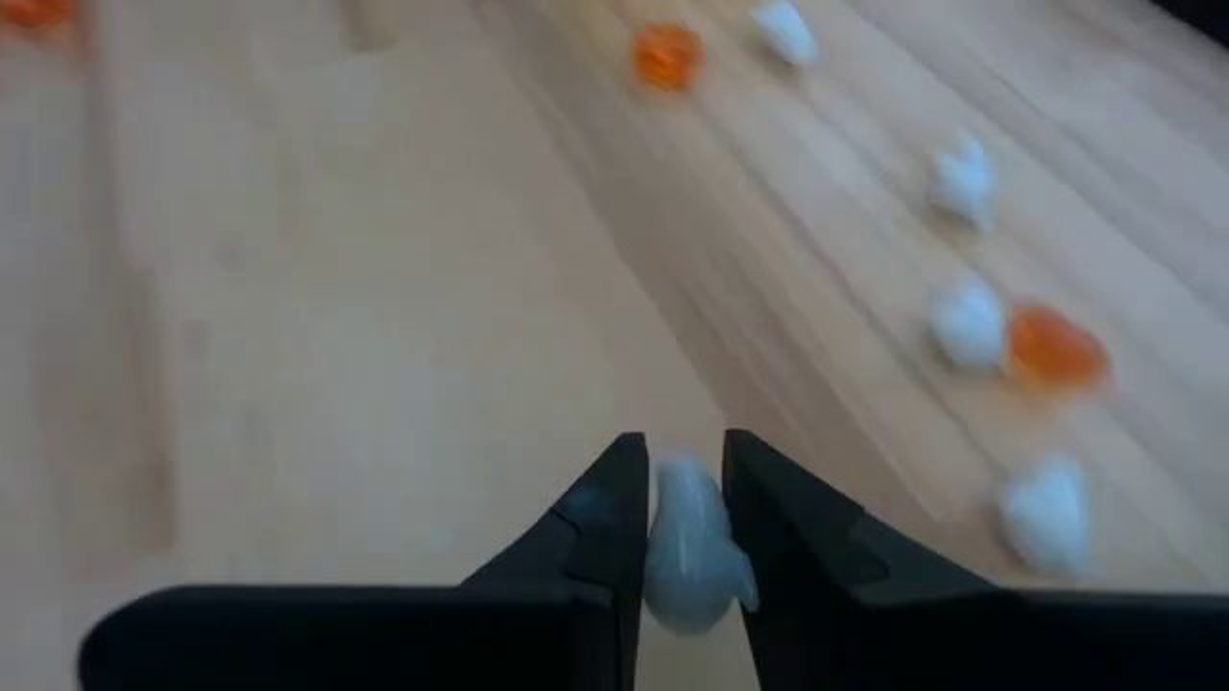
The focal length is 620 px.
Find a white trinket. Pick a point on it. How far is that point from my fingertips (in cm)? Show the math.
Where the fingertips would meet: at (682, 453), depth ≈ 10.9 cm
White trinket: at (688, 548), depth ≈ 8.9 cm
Ahead = object depth - fingertip depth = 8.9 - 10.9 = -2.0 cm
Right of the fingertips ≈ -0.1 cm
Down from the fingertips ≈ 1.0 cm
Total distance = √(ahead² + right² + down²) = √((-2.0)² + (-0.1)² + 1.0²) = 2.2 cm
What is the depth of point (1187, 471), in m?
0.147
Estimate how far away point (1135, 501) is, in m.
0.142
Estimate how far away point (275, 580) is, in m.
0.116
